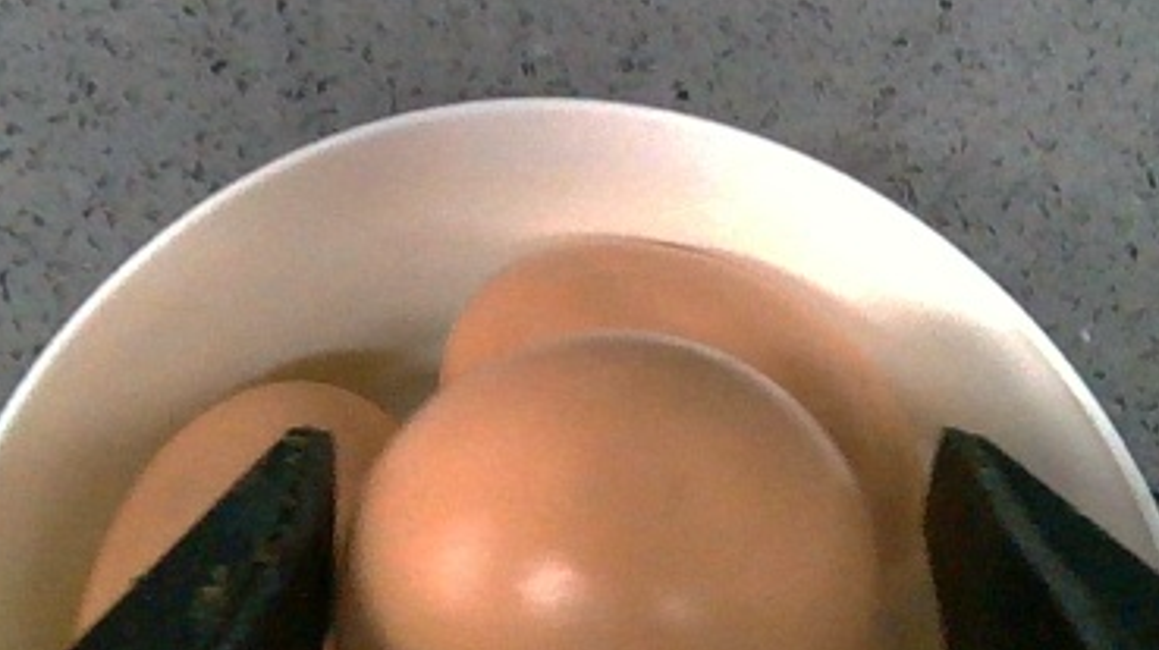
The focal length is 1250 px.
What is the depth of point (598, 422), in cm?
9.0
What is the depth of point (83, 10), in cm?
20.2
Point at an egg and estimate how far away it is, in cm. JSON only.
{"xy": [604, 617], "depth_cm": 8.3}
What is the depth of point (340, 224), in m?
0.138
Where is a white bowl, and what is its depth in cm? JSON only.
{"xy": [321, 205], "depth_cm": 13.6}
